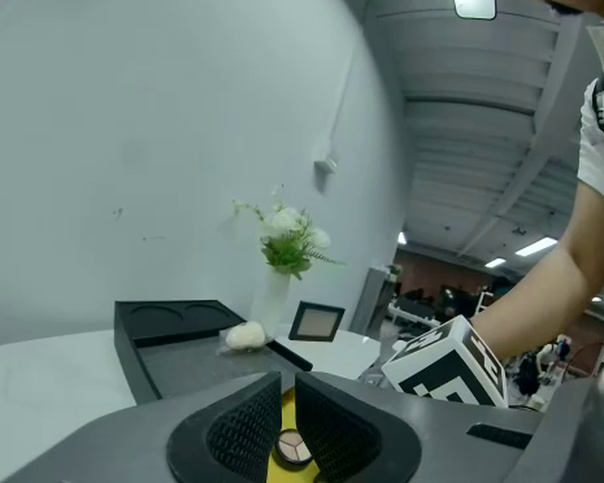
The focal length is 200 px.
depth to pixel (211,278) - 429 millimetres
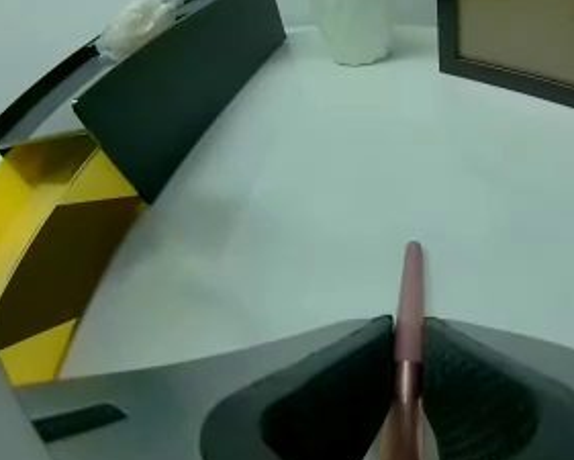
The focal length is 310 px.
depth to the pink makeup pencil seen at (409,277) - 118 millimetres
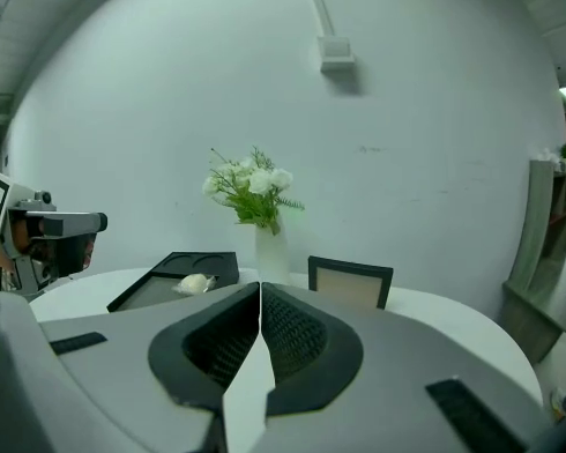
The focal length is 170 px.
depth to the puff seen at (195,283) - 300 millimetres
